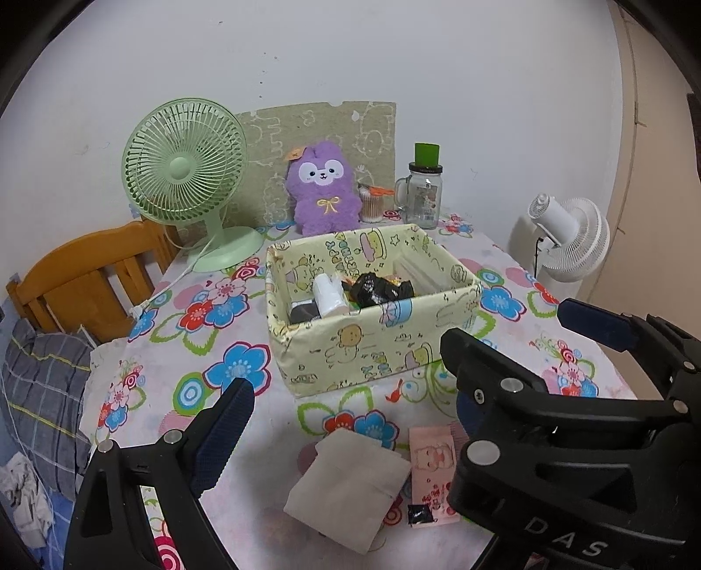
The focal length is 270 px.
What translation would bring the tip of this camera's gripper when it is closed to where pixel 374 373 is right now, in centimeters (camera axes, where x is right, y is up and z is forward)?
(2.1, -3.1, 12.7)

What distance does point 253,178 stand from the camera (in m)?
0.538

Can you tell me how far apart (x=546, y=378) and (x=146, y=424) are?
46.7cm

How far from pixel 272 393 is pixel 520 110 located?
91.2 centimetres

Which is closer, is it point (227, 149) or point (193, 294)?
point (227, 149)

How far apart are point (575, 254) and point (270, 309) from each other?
79.5cm

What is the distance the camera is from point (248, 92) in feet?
1.329

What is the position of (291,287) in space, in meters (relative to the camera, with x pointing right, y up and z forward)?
(-0.080, 0.024, 0.339)

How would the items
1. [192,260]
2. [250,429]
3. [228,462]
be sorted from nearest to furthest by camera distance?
[228,462]
[250,429]
[192,260]

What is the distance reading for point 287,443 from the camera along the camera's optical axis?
0.219 metres

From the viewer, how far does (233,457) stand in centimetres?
20.4

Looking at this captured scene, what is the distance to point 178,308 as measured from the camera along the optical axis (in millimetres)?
376

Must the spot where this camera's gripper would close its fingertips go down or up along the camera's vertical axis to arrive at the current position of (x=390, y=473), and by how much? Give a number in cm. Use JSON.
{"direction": "down", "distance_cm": 9.5}

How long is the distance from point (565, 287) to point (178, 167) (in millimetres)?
1464

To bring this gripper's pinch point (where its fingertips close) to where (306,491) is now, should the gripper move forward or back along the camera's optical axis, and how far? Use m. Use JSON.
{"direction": "forward", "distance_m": 0.036}

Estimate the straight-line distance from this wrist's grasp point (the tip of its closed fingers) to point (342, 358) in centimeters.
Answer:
10.0

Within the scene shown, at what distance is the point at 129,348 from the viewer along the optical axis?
1.002ft

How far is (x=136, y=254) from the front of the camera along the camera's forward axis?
0.526m

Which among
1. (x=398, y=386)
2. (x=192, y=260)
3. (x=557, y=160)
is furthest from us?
(x=557, y=160)

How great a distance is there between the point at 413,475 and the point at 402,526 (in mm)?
46

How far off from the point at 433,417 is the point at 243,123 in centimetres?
63.2

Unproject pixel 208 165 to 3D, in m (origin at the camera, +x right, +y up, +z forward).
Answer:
(-0.216, 0.210, 0.320)

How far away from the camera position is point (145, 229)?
48.4 cm

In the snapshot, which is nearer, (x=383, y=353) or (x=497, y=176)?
(x=383, y=353)

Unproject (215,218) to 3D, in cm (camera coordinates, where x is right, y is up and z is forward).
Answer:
(-27.0, 17.2, 45.9)

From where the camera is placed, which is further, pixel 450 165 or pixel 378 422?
pixel 450 165

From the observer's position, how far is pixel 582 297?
0.990m
